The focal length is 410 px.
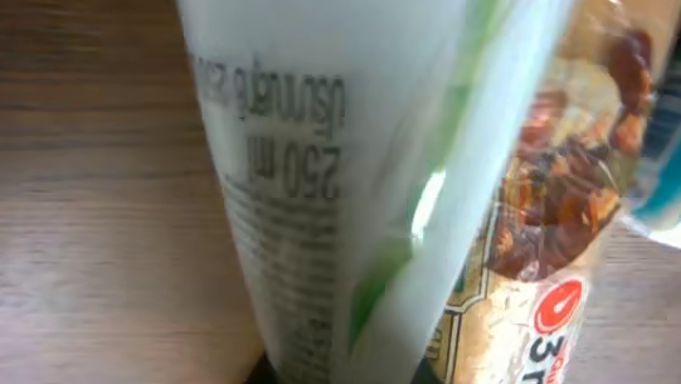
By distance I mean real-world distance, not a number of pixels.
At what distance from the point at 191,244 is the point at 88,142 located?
44 mm

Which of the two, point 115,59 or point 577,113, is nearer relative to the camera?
point 577,113

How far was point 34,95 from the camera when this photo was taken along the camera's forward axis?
0.368 feet

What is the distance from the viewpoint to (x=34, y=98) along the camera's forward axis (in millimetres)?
113

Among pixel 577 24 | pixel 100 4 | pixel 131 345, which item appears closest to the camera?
pixel 577 24

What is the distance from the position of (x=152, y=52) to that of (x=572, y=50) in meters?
0.103

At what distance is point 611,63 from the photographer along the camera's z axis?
0.276 ft

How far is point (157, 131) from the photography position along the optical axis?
12.0 cm

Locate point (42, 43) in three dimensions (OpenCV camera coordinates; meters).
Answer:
(-0.078, -0.039, 0.107)

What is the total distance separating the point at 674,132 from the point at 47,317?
205mm

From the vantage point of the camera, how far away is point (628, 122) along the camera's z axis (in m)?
0.092

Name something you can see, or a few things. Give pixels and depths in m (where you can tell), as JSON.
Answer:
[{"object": "pasta pack", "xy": [546, 222], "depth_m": 0.097}, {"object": "tube", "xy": [321, 145]}]

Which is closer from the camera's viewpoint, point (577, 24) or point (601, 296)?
point (577, 24)

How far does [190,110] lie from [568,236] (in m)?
0.107

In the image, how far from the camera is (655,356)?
0.615 ft

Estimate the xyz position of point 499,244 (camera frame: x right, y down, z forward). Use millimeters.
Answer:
(38, 13, 98)

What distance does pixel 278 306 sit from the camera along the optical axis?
71 mm

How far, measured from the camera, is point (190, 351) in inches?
6.12
